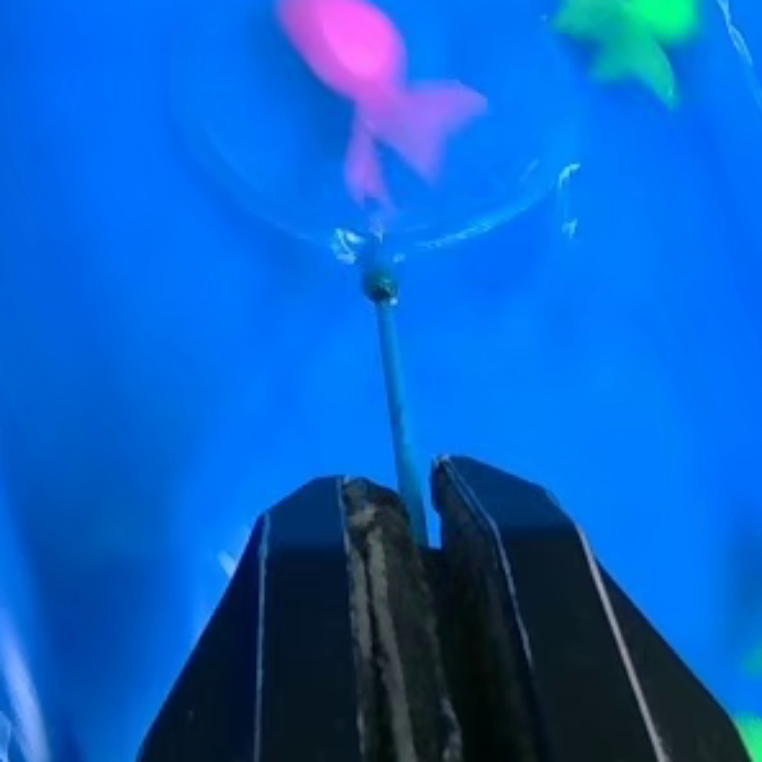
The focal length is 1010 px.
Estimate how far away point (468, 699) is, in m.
0.07
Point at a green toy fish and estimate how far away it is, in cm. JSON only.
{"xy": [635, 19], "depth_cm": 17.7}
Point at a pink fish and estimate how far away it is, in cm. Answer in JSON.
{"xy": [342, 37], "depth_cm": 15.5}
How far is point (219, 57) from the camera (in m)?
0.15
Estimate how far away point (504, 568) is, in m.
0.07
